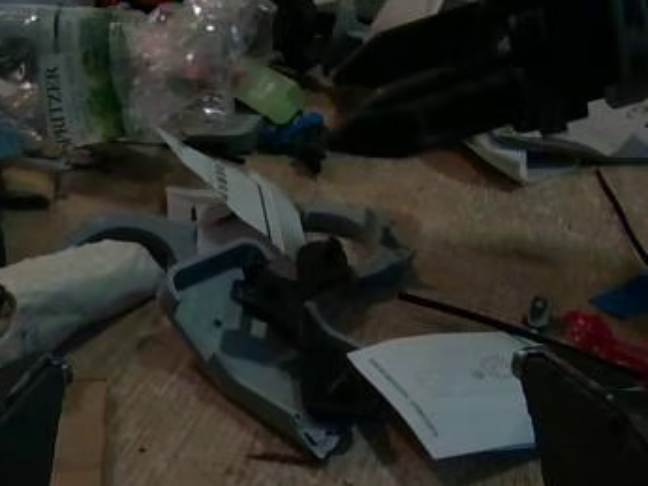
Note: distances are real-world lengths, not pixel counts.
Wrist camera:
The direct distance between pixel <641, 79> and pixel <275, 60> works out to 30 cm.
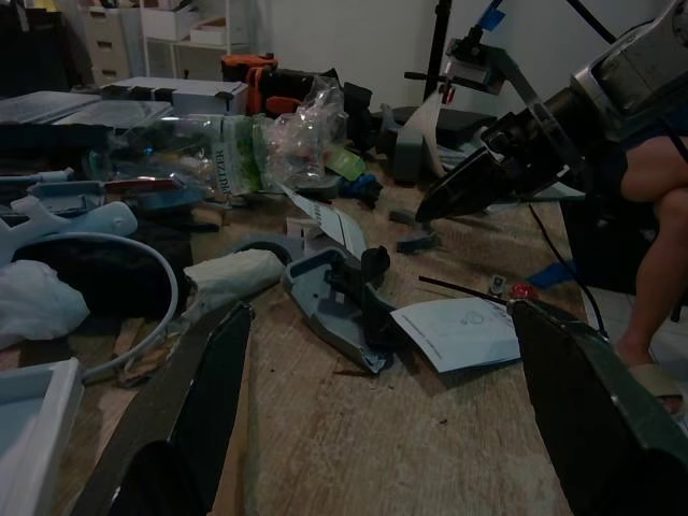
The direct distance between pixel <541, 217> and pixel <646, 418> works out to 41 cm.
